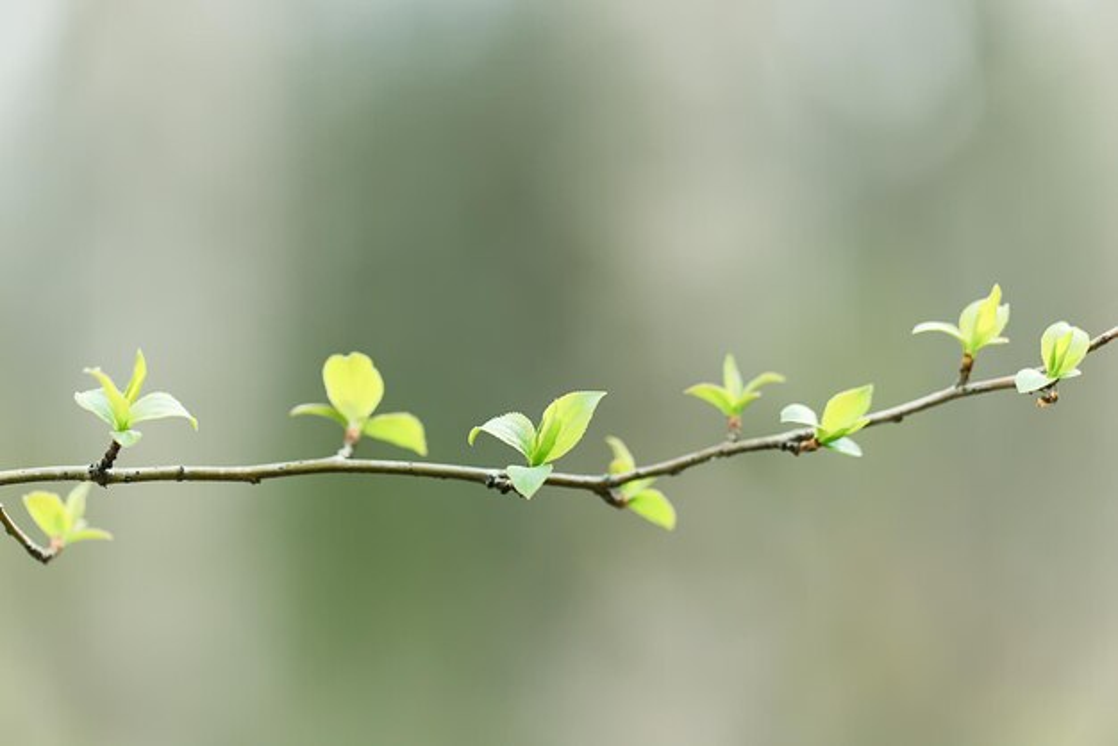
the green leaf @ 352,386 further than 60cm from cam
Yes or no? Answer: No
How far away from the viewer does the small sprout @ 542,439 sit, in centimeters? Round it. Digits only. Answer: 30
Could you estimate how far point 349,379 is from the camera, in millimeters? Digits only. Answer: 328
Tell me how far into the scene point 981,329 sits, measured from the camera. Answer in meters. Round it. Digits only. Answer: 0.33
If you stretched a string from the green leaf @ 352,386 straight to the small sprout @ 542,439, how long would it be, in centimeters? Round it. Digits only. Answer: 5
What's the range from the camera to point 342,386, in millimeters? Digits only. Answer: 329
